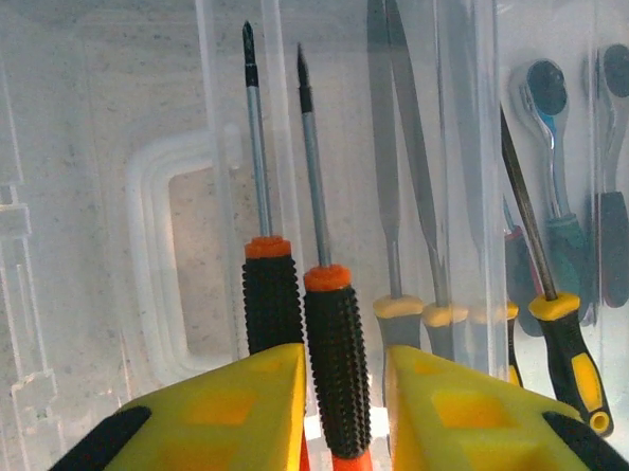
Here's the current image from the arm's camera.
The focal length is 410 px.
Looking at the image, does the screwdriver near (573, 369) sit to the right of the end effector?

yep

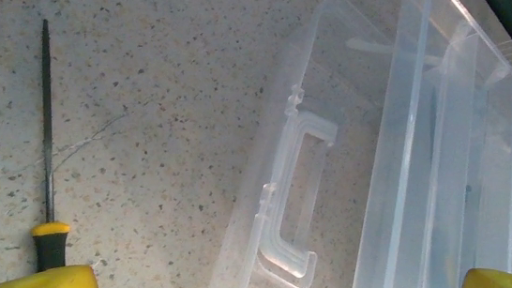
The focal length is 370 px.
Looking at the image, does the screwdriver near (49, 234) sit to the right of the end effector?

nope

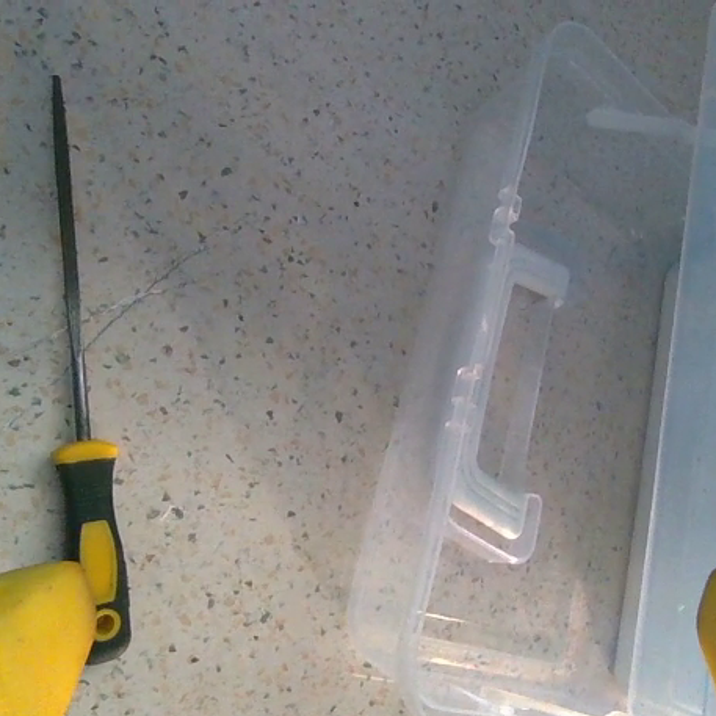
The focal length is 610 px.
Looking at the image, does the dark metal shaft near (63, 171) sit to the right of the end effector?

nope

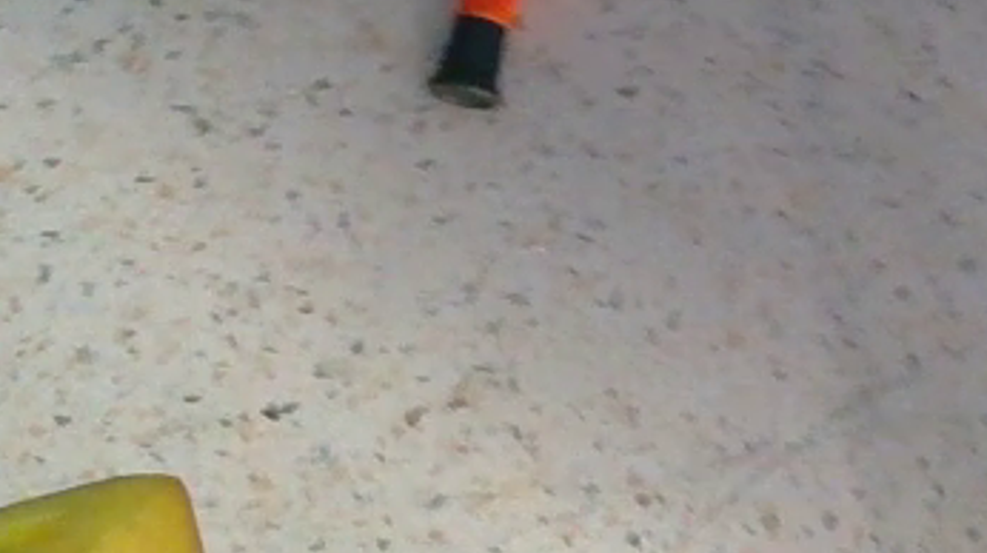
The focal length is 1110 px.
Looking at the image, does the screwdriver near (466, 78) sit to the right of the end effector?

nope

